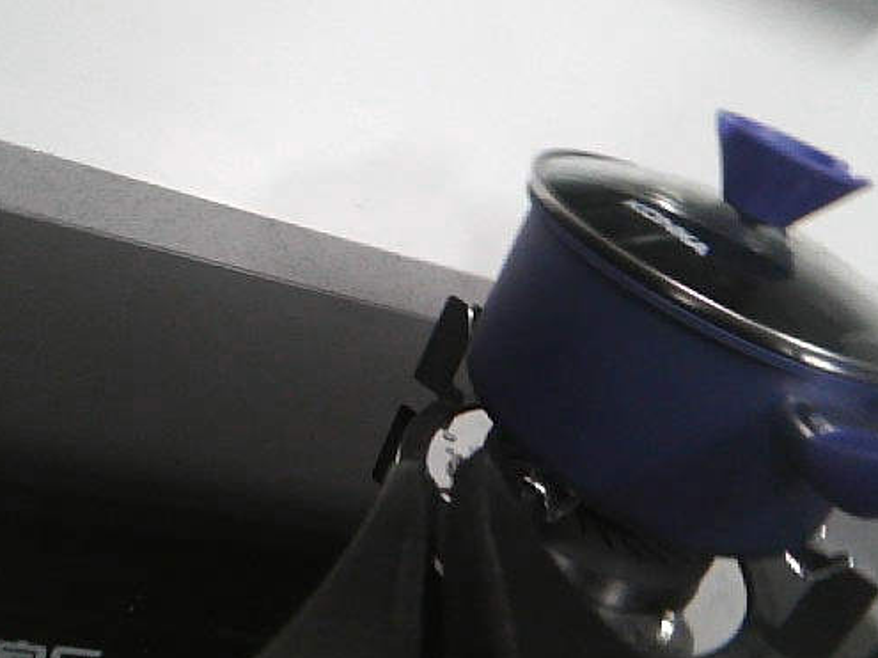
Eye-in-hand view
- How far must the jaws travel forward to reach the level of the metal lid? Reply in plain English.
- 0.172 metres from the fingertips.
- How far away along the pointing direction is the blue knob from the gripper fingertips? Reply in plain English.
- 0.197 metres forward.
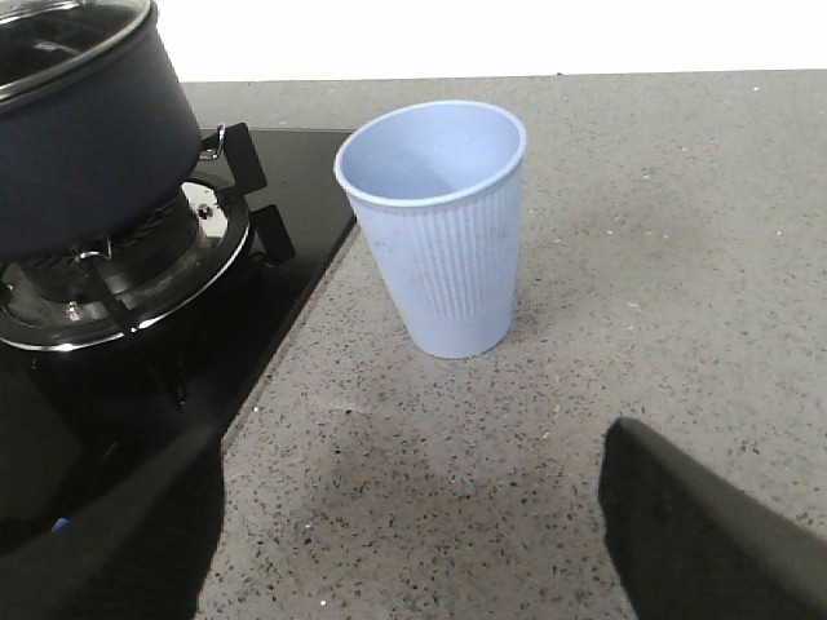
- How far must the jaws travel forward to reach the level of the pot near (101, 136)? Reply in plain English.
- 0.227 metres from the fingertips.
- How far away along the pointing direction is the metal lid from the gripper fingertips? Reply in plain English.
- 0.337 metres forward.
